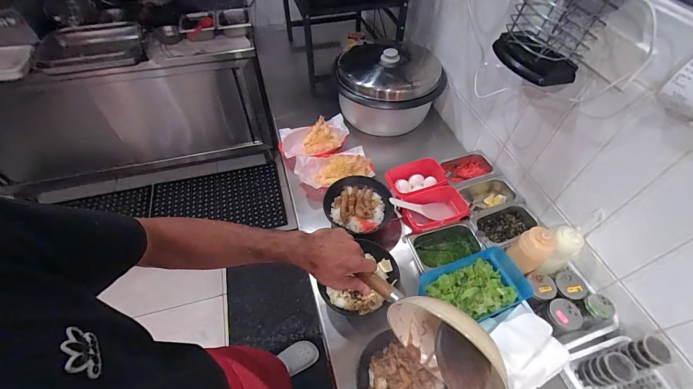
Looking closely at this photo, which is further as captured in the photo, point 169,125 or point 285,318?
point 169,125

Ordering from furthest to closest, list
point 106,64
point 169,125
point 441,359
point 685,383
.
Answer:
1. point 169,125
2. point 106,64
3. point 685,383
4. point 441,359

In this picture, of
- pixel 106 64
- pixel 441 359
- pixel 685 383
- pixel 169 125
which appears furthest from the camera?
pixel 169 125

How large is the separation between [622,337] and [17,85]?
2155 millimetres

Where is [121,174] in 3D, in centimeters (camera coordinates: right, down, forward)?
(-138.4, -12.2, 193.2)

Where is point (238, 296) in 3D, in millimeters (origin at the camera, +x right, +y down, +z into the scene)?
(-537, 504, 1557)

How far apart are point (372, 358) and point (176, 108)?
1.769m

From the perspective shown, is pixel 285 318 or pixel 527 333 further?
pixel 285 318

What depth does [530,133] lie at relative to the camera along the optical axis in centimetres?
79.9

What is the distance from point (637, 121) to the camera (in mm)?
550

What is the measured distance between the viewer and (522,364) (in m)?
0.572

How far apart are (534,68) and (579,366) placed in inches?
24.28

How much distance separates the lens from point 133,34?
1468mm

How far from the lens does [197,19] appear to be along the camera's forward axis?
58.80 inches

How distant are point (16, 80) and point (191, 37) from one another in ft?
2.301

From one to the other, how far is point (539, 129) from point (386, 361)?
2.114 feet

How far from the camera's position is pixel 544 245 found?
637 mm

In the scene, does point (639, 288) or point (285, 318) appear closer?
point (639, 288)

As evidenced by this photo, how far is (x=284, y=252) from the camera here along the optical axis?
1.657 ft

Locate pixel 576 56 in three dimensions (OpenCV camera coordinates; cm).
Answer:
(44.4, -26.6, 60.6)

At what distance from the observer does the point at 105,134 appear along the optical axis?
70.36 inches

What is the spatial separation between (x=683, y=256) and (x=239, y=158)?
6.582ft

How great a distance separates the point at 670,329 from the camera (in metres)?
0.568
